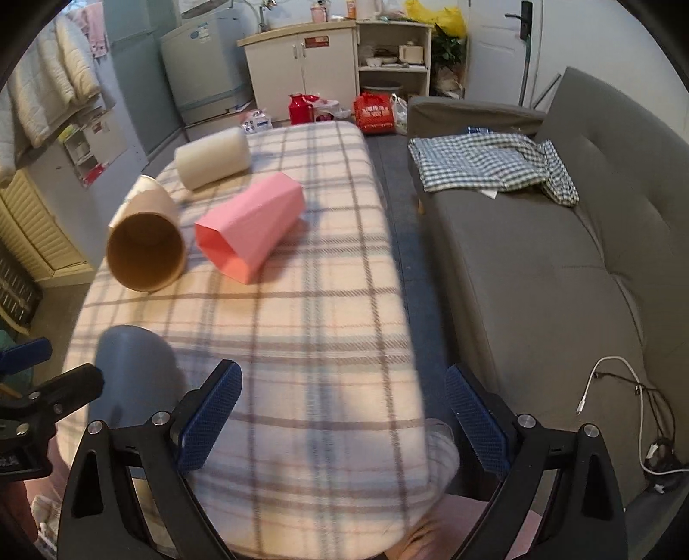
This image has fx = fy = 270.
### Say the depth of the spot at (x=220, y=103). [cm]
132.7 cm

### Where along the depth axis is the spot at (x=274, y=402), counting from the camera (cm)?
16.4 cm

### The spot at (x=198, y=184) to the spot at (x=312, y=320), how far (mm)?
280 mm

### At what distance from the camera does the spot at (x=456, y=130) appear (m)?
0.770 m

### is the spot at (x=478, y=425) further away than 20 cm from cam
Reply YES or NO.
NO

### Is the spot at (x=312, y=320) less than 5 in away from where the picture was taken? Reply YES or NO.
NO

